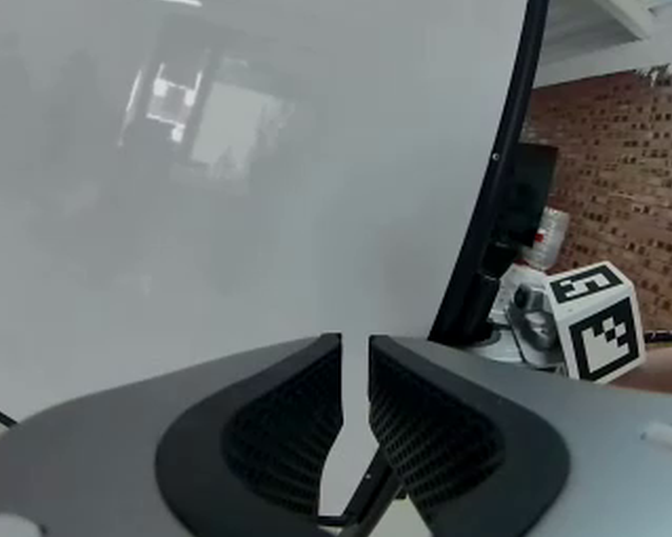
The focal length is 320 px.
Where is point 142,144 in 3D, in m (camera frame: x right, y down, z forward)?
(-0.152, -0.088, 0.211)

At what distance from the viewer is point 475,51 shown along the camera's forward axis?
0.187 m

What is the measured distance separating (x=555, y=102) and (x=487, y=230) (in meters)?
2.966

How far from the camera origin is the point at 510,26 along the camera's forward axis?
0.588ft

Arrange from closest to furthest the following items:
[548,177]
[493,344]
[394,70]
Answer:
[394,70] < [493,344] < [548,177]

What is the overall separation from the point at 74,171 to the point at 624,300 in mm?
417

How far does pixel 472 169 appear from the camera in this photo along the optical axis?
0.216 meters

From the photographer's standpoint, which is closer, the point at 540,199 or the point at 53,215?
the point at 53,215

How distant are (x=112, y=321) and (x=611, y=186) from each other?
251.9cm

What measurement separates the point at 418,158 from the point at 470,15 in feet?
0.403

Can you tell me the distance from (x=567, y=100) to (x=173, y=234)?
9.944 ft

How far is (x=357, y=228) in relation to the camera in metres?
0.234

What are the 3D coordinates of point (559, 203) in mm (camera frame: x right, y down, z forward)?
(1723, -426, 2100)

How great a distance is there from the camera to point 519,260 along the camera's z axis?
6.614ft

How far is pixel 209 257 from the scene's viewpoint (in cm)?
24.7

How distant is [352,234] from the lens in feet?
0.777

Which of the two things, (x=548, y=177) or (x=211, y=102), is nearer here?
(x=211, y=102)

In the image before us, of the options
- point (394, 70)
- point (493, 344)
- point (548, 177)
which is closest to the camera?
point (394, 70)

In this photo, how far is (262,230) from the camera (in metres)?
0.242

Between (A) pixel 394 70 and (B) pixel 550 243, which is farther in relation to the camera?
(B) pixel 550 243

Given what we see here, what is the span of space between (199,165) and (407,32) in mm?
186

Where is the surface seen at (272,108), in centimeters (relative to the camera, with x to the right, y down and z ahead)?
(-4.8, -11.6, 21.0)

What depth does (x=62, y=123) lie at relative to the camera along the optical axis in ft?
0.646
